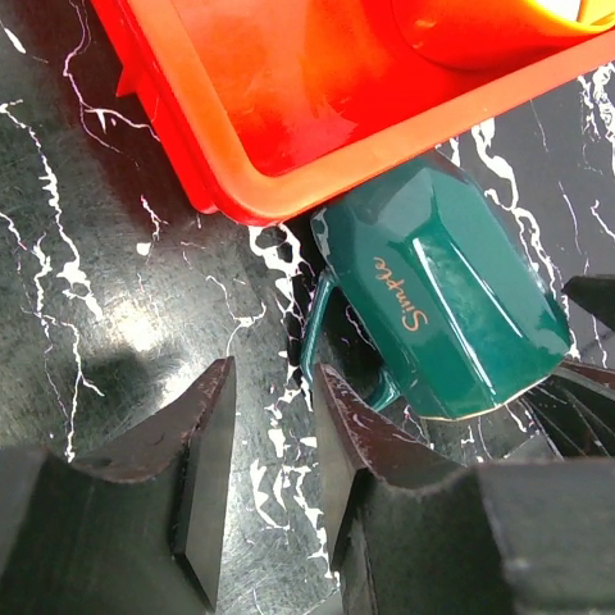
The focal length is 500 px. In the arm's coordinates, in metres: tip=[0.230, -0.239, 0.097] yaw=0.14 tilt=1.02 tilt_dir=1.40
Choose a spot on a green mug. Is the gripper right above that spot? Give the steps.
Green mug: pixel (465, 326)
Where the gripper would land: (191, 366)
Offset right in the picture ≈ 0.088 m
Offset up in the picture ≈ 0.019 m
Picture right, in the arm's axes = (cos(yaw), sin(yaw)) = (cos(0.14), sin(0.14)) = (0.990, 0.140)
Picture up, in the arm's axes = (-sin(yaw), cos(yaw)) = (-0.140, 0.990)
Move = offset right × picture right + offset up × picture up = 0.088 × (0.990, 0.140) + 0.019 × (-0.140, 0.990) = (0.084, 0.031) m
Target = tip + move = (0.230, -0.239) + (0.084, 0.031) = (0.314, -0.208) m
Length of the move = √(0.084² + 0.031²) = 0.090 m
Lined up (within 0.02 m)? 0.090 ≥ 0.02, so no
